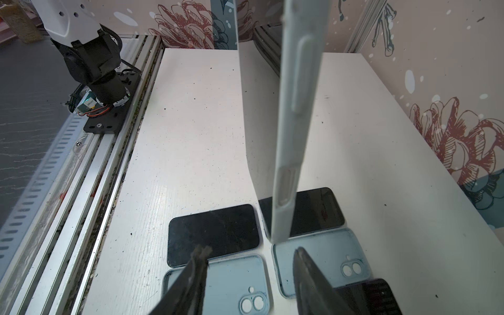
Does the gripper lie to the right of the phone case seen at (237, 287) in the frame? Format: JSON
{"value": true}
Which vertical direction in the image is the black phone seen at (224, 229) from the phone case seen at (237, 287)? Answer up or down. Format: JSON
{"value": "up"}
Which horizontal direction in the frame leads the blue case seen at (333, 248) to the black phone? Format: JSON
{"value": "left"}
